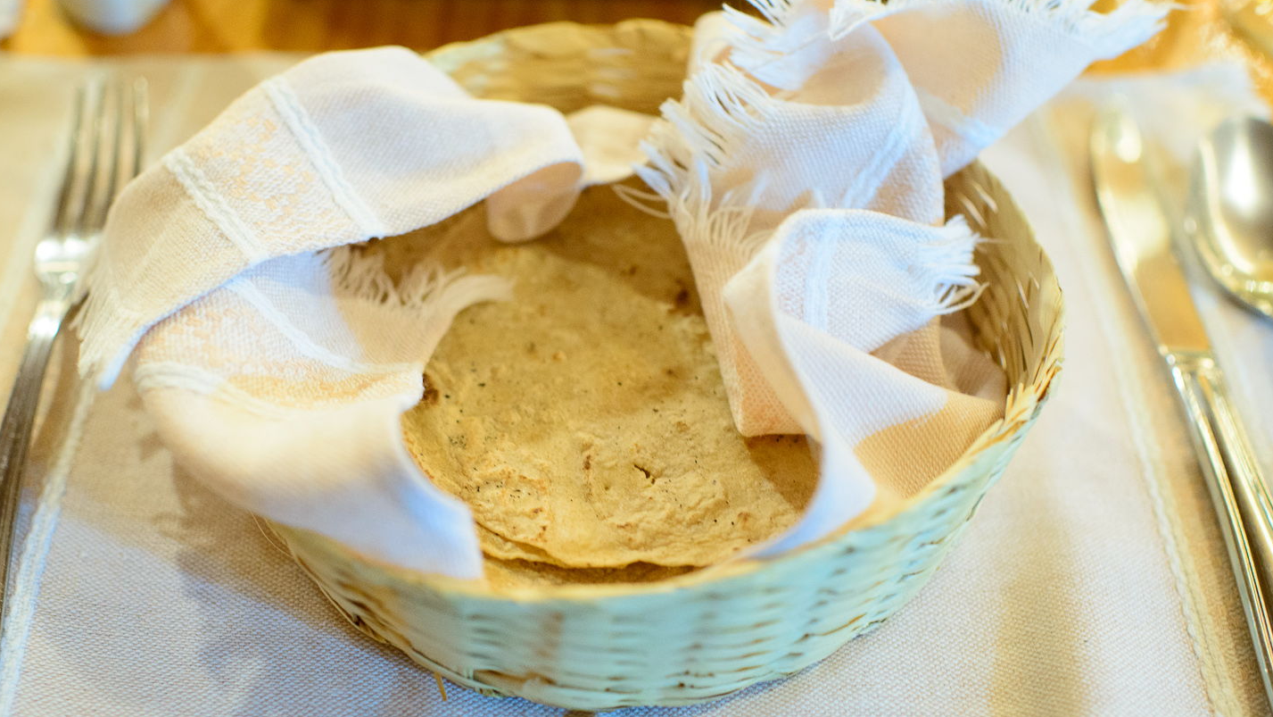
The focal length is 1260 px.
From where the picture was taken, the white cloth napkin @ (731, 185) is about 372 mm away.
